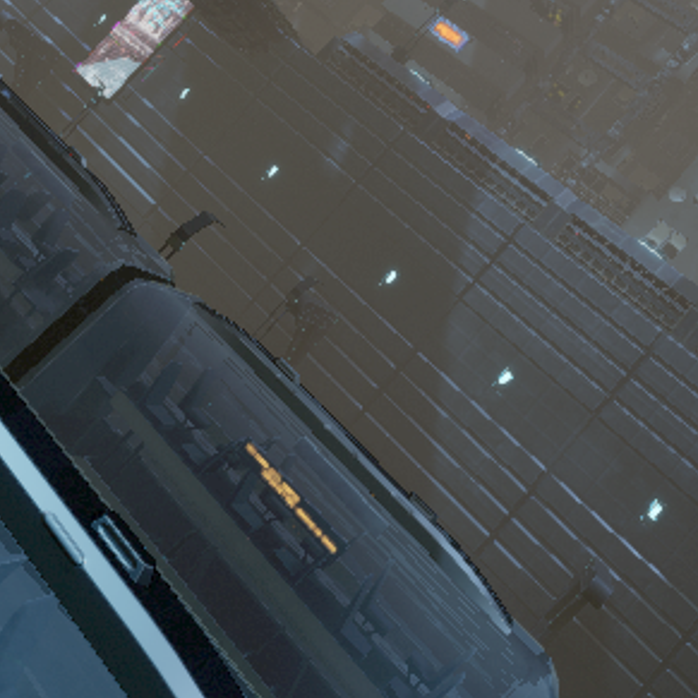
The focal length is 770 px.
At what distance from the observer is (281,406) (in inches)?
1148

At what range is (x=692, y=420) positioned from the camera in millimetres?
25085

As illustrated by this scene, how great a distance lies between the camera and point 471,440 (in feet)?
88.5

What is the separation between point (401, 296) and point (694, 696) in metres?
15.1

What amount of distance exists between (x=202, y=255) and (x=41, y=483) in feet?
86.4

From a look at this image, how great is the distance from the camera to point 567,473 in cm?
2621

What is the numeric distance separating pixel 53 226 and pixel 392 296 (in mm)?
16015

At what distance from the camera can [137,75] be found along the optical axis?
107ft

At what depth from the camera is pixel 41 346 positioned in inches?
469

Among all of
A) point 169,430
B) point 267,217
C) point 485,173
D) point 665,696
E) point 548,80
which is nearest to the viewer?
point 169,430

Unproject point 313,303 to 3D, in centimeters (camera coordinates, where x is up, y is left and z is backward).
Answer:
(167, 115, -2560)

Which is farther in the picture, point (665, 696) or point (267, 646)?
point (665, 696)

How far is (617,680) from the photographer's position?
25.2 meters

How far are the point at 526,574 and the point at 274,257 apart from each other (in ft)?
46.2

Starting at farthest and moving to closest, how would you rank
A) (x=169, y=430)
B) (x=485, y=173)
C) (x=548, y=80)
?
1. (x=548, y=80)
2. (x=485, y=173)
3. (x=169, y=430)

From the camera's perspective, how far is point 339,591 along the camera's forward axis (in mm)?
22529

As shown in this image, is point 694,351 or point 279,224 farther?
point 279,224

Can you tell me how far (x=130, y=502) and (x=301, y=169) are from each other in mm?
18968

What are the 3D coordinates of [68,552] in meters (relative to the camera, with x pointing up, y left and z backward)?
(-1.08, 1.56, -4.67)

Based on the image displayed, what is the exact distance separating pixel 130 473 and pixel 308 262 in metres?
17.0

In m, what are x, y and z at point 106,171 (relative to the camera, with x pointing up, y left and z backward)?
(7.65, 10.21, -32.10)

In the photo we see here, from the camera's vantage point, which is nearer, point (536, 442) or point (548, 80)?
point (536, 442)

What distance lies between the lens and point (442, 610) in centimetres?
2697
